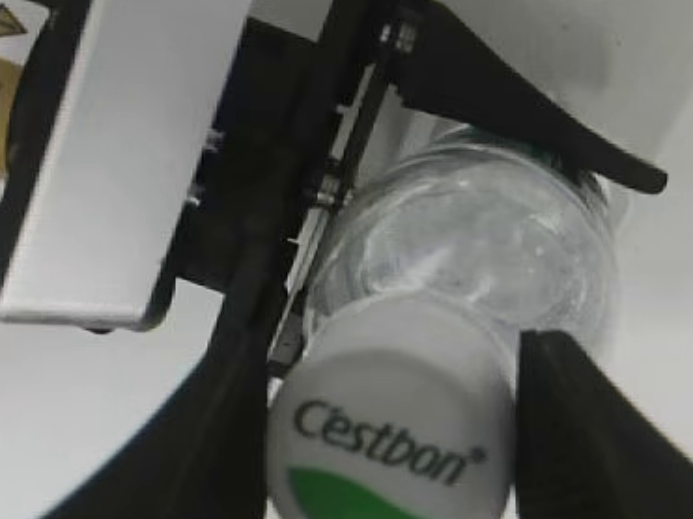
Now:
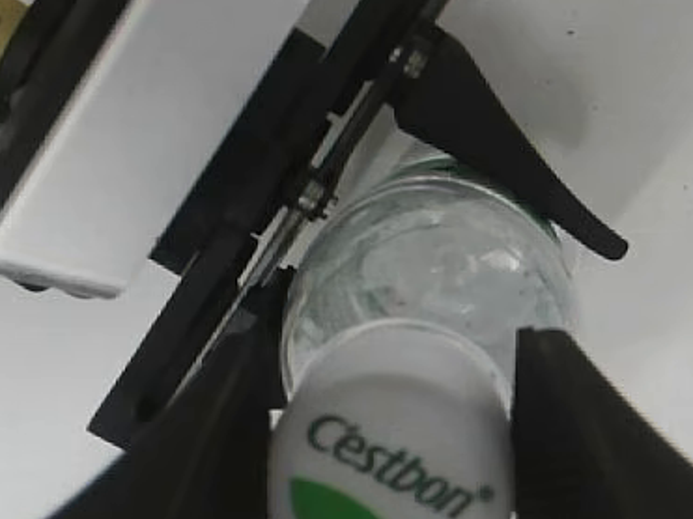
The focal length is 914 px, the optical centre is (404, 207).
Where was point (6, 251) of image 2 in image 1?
[20, 299]
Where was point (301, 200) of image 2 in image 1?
[320, 196]
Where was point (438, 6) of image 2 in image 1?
out of view
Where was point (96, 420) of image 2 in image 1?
hidden
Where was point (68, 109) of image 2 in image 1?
[47, 153]
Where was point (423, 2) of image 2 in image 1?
out of view
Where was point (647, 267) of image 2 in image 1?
out of view
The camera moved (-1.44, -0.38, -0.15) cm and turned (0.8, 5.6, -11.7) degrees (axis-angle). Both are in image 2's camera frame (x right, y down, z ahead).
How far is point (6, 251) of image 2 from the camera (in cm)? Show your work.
Match in image 1: (20, 299)
Lens distortion: small
Corrected for the turn = (20, 299) rotated by (-0.8, -5.6, 11.7) degrees = (-103, 223)
Shift in x = -103 - 6 = -109 px
Pixels from centre = -103 - 404 = -507 px
Depth = (focal length * move right - pixels from centre * move ahead) / shift = (914 * (-1.44) - (-507) * (-0.15)) / (-109) = (-1316.16 - 76.05) / (-109) = -1392.21 / (-109) = 12.8 cm
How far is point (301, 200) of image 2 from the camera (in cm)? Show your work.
Match in image 1: (320, 196)
Lens distortion: small
Corrected for the turn = (320, 196) rotated by (-0.8, -5.6, 11.7) degrees = (232, 182)
Shift in x = 232 - 301 = -69 px
Pixels from centre = 232 - 404 = -172 px
Depth = (focal length * move right - pixels from centre * move ahead) / shift = (914 * (-1.44) - (-172) * (-0.15)) / (-69) = (-1316.16 - 25.8) / (-69) = -1341.96 / (-69) = 19.4 cm
